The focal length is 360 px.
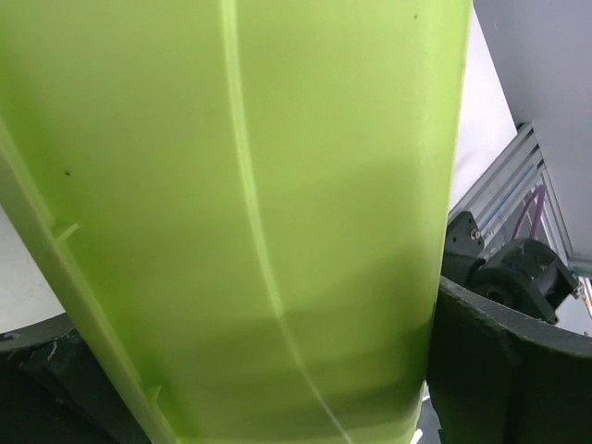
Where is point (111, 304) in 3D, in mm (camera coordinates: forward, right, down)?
(73, -38, 16)

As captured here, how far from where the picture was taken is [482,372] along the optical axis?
8.4 cm

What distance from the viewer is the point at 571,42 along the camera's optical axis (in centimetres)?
47.4

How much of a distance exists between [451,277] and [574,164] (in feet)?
1.14

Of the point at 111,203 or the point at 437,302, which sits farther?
the point at 437,302

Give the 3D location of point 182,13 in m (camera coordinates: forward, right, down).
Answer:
(0.054, -0.017, -0.032)

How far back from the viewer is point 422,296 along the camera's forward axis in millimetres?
88

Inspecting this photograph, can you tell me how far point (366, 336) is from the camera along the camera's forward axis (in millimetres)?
89

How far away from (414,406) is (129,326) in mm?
84

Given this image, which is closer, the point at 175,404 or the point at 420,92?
the point at 420,92

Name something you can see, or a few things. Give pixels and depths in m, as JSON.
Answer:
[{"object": "green wall", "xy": [259, 203], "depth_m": 0.068}]

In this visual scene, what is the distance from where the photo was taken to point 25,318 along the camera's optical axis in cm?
25.7

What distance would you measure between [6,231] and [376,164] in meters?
0.28

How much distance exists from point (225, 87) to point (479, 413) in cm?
9.1

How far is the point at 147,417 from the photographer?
0.09 m

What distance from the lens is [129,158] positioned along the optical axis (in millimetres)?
61

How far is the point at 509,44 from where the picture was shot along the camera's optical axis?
0.52 m
